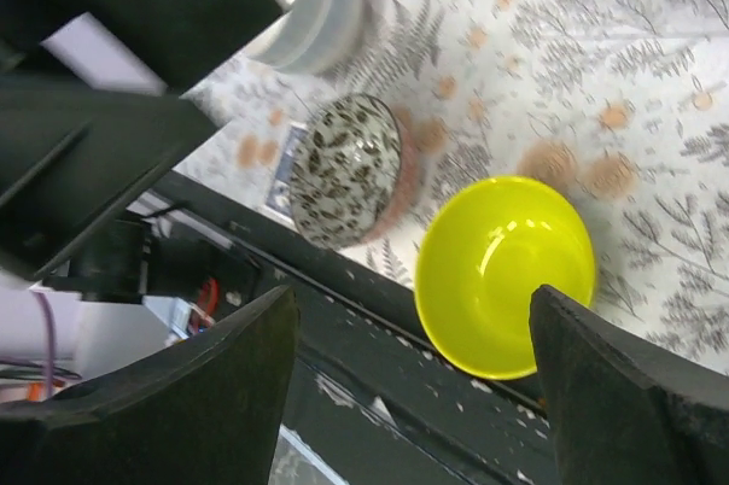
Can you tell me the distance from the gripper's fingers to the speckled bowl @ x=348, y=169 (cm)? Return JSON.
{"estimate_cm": 29.8}
